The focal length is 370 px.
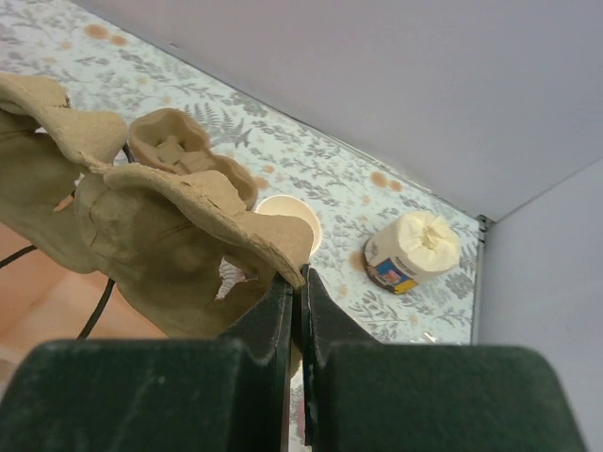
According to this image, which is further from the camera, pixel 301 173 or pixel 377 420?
pixel 301 173

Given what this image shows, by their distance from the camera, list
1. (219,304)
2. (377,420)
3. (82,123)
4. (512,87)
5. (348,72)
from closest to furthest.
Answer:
(377,420), (82,123), (219,304), (512,87), (348,72)

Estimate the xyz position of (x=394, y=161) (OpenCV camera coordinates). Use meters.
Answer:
(0.198, -0.147, 0.792)

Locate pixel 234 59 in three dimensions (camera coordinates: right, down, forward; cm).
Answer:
(-13.2, -33.2, 71.7)

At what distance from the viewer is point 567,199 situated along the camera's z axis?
0.67 metres

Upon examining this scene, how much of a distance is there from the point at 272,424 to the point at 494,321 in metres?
0.74

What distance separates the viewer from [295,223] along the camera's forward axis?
5.62 inches

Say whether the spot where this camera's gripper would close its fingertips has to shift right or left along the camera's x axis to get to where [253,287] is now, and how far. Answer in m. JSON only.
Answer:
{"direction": "left", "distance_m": 0.021}

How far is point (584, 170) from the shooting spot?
66.3cm

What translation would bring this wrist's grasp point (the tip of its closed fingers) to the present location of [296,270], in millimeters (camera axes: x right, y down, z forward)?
(0, -6, -28)

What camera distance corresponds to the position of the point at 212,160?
22.44 inches

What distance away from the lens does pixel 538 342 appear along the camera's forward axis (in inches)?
22.86

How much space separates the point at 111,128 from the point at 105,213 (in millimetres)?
39

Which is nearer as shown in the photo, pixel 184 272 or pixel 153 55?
pixel 184 272

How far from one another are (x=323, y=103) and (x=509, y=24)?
332mm

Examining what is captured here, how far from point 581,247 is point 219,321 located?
2.110 ft

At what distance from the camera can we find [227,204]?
126 mm

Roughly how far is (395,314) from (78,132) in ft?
1.89

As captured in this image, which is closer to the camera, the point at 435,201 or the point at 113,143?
the point at 113,143

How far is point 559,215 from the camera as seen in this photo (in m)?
0.67

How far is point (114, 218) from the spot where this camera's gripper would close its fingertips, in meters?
0.08

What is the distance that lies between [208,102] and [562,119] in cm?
62.1

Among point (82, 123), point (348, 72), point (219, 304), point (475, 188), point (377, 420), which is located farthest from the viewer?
point (475, 188)

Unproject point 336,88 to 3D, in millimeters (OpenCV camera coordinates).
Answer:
(66, -268, 702)

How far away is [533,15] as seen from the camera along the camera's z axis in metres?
0.51

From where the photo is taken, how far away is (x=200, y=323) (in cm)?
18.0

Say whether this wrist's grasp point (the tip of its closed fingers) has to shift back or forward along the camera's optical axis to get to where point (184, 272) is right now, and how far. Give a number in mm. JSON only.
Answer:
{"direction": "forward", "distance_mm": 34}
